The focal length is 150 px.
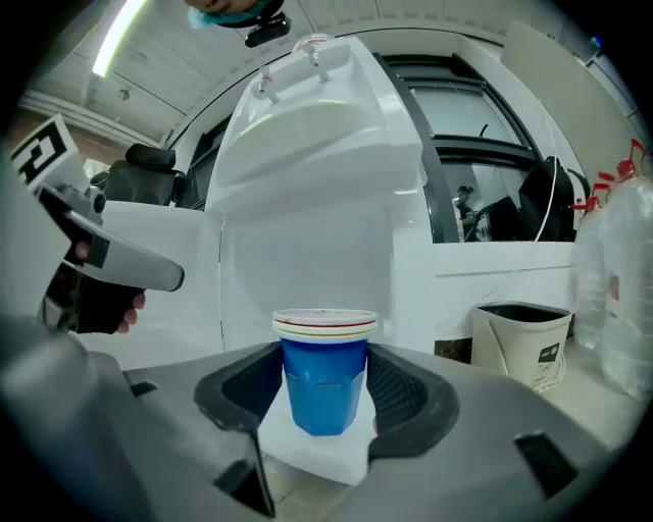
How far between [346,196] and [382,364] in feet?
0.510

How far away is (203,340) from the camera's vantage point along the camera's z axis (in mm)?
200

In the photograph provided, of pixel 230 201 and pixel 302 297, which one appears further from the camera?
pixel 302 297

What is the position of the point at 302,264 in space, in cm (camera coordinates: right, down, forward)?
(-5.5, -0.4, 35.2)

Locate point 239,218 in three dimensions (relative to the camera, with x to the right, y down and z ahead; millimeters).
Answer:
(-134, -74, 213)

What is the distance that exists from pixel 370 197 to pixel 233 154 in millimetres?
169

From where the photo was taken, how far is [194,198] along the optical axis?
151.7 centimetres

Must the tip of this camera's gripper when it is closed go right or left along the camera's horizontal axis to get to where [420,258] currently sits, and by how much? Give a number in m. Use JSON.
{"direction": "right", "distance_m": 0.092}

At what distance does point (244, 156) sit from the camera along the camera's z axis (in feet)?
0.471

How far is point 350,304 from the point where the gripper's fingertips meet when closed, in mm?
213

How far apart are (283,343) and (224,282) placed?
193 millimetres

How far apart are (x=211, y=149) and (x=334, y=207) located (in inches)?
89.93

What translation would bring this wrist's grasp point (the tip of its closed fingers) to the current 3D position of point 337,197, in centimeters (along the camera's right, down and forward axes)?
(1.9, -13.0, 5.6)

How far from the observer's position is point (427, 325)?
0.119m

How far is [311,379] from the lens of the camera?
0.234ft

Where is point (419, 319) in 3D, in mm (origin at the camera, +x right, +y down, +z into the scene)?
(84, 48, 122)

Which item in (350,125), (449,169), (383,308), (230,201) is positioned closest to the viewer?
(350,125)

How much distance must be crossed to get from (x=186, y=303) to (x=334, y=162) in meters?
0.279

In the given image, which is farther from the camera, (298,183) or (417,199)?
(298,183)

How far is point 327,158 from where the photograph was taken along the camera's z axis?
12.2 centimetres

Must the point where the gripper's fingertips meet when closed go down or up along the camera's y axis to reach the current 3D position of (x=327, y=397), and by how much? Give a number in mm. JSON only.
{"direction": "down", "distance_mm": 19}

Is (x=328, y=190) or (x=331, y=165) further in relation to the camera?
(x=328, y=190)

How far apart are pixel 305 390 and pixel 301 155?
187 mm

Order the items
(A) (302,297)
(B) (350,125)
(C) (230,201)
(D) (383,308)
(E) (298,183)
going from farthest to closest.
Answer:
(A) (302,297), (D) (383,308), (C) (230,201), (E) (298,183), (B) (350,125)

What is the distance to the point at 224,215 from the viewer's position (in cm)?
21.4

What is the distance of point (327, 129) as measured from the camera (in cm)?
11.5

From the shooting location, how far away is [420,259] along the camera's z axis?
0.126 meters
